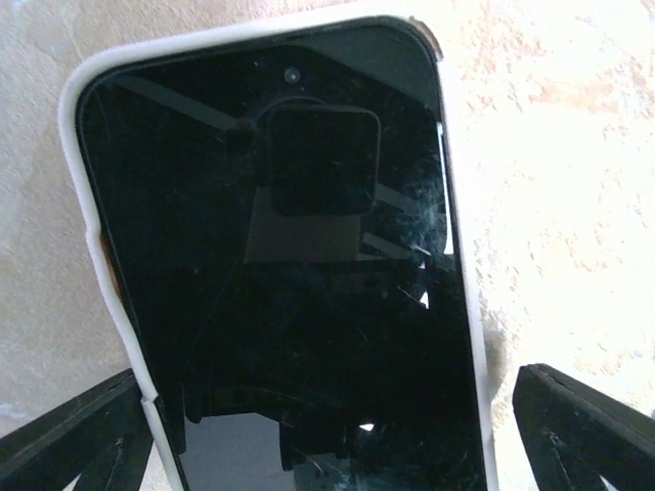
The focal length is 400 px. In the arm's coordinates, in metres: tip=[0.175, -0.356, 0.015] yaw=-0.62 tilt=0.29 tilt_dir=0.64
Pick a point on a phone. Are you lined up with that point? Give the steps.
Phone: pixel (260, 164)
Spot straight below the gripper: (334, 388)
Gap right in the image ≈ -0.014 m
Gap up in the image ≈ 0.053 m
Image right, in the arm's axes = (cos(yaw), sin(yaw)) = (cos(-0.62), sin(-0.62)) = (0.814, -0.581)
Image up, in the arm's axes = (-sin(yaw), cos(yaw)) = (0.581, 0.814)
Move = gap right × image right + gap up × image up = -0.014 × (0.814, -0.581) + 0.053 × (0.581, 0.814) = (0.019, 0.051) m
New position = tip + move = (0.175, -0.356) + (0.019, 0.051) = (0.194, -0.305) m
Distance to move = √(0.019² + 0.051²) = 0.054 m
Lined up (within 0.02 m)? 0.054 ≥ 0.02, so no
